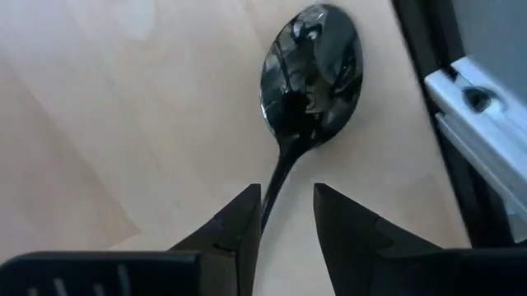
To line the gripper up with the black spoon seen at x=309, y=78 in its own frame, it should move 0.3 in to the right and 1.8 in up.
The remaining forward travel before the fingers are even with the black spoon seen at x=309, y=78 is 0.5 in.
